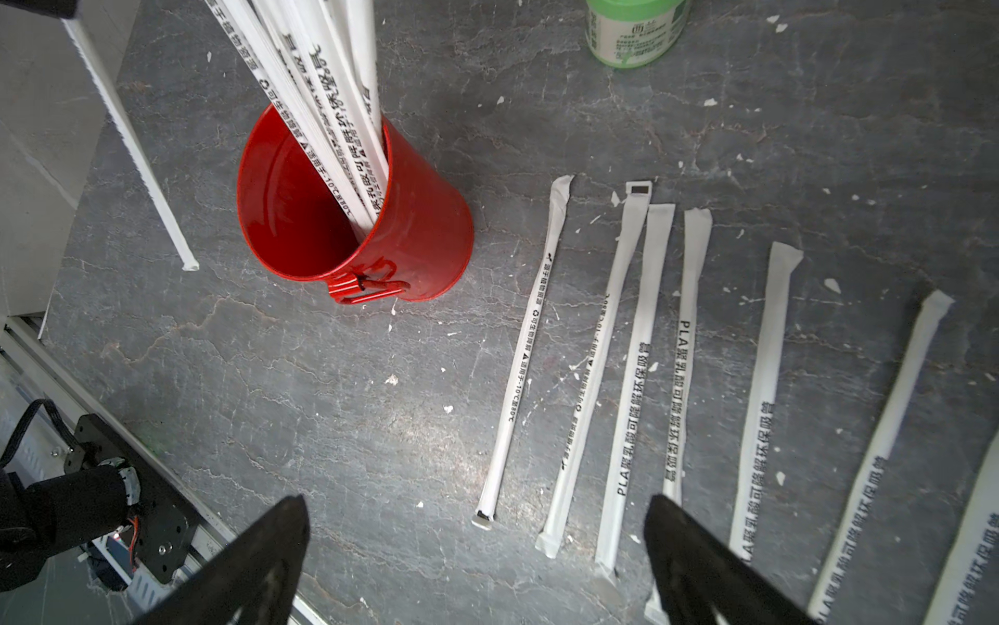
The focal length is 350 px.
Check whether the green-lidded jar sits less than 4 inches away from the jaw tips.
nope
Which gripper-frame move puts the fingers right at the red can?
left: 1.6 inches, up: 1.0 inches, forward: 4.8 inches
